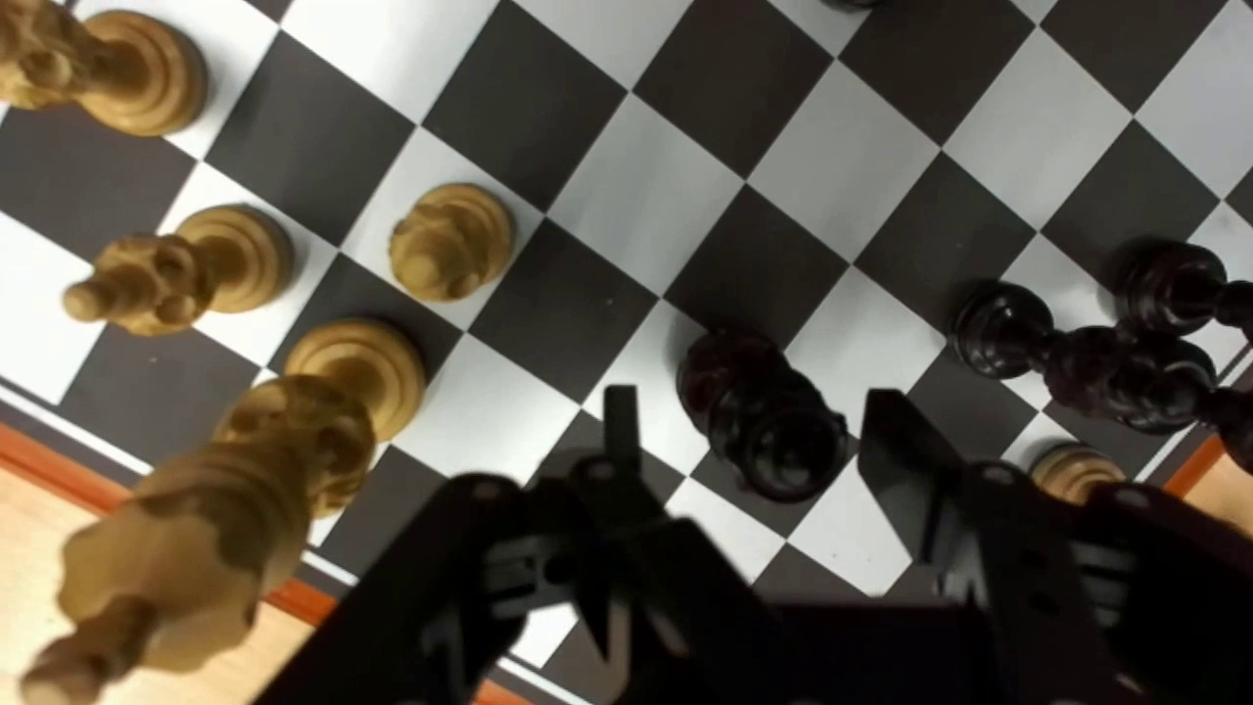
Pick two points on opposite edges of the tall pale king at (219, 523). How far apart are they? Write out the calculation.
Actual size ≈ 2.7 cm
Endpoints: (166, 461), (274, 587)
Size in the image = √((274 − 166)² + (587 − 461)²) = 166 px
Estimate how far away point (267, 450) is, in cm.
12.7
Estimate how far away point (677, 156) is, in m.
0.196
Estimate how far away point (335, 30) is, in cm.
18.2
